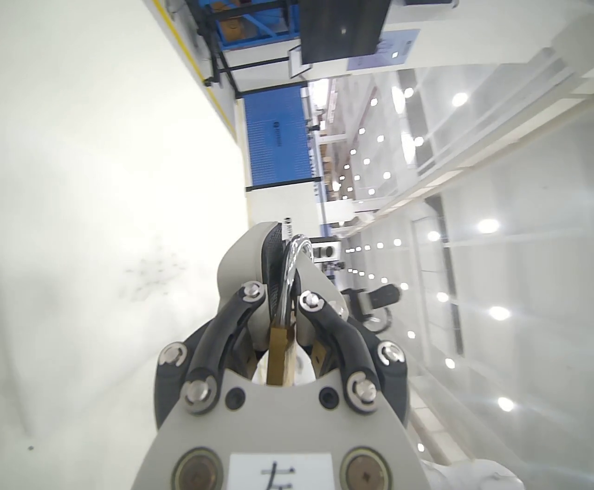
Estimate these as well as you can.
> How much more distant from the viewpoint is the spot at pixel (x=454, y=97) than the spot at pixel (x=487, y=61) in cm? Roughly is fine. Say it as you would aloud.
One hundred seven centimetres.
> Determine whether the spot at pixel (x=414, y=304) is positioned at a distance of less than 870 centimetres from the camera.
Yes.
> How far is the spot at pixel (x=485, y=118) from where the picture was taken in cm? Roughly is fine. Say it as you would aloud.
Three hundred forty centimetres.
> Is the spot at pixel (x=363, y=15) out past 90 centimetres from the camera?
Yes.
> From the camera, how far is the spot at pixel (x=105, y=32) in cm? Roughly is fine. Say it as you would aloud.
Nineteen centimetres.
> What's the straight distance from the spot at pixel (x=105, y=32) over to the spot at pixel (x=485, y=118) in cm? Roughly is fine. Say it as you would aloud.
Five hundred six centimetres.
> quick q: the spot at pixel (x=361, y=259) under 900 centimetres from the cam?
Yes.
